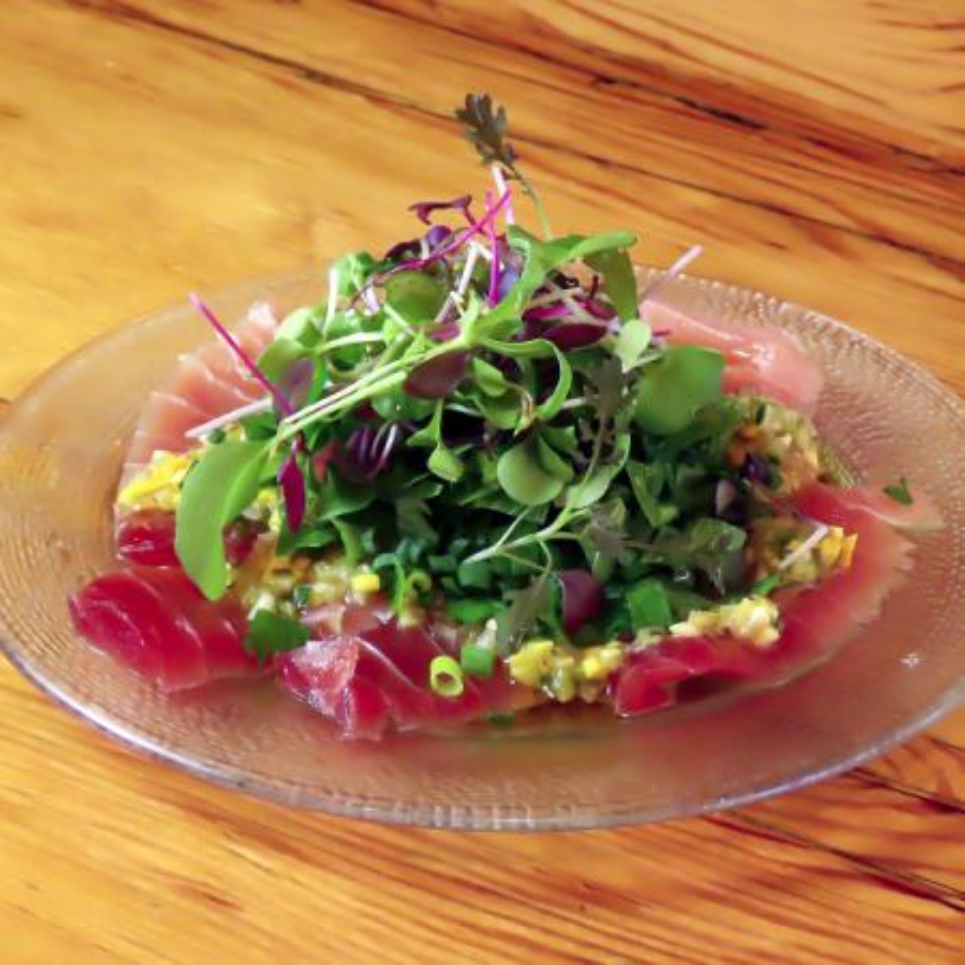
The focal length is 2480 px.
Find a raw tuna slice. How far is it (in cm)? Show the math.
Location: (798, 607)
Opposite edges: (622, 715), (931, 513)
Span in the image = √((931 − 622)² + (715 − 513)²) = 369 px
Real span ≈ 7.7 cm
Distance from the camera = focal length × real span ÷ span in the image = 2480 × 7.7 ÷ 369 = 51.8 cm
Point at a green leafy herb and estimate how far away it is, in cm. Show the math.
Location: (215, 509)
Opposite edges: (194, 580), (236, 442)
Span in the image = √((236 − 194)² + (580 − 442)²) = 144 px
Real span ≈ 2.9 cm
Distance from the camera = focal length × real span ÷ span in the image = 2480 × 2.9 ÷ 144 = 49.9 cm
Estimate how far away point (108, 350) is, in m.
0.590
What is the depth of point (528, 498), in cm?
51.1
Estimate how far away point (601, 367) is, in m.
0.516
